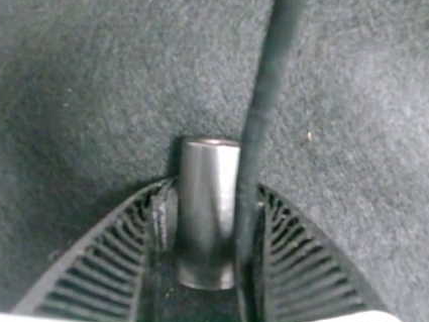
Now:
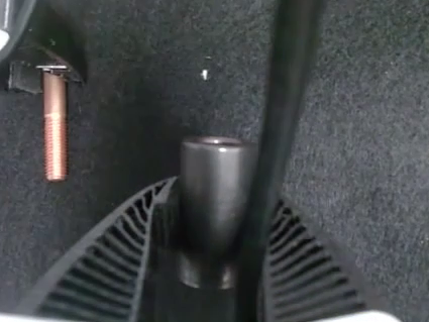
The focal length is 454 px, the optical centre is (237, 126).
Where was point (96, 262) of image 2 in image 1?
on the gripper
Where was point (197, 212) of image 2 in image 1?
moved
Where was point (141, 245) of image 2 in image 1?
on the gripper
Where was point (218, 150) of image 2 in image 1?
moved
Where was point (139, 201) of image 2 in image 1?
on the gripper
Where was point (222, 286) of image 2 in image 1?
on the gripper
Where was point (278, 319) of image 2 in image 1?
on the gripper
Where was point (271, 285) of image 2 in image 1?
on the gripper
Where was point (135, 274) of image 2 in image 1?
on the gripper
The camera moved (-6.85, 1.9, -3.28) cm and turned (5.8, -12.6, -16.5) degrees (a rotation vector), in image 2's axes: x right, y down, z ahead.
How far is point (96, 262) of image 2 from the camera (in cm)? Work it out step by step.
In image 1: it moves with the camera, so can't triangulate
Depth by eye ≈ 9.2 cm
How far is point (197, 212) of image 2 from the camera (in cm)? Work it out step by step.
In image 1: it moved, so can't triangulate
Depth by eye ≈ 11.2 cm
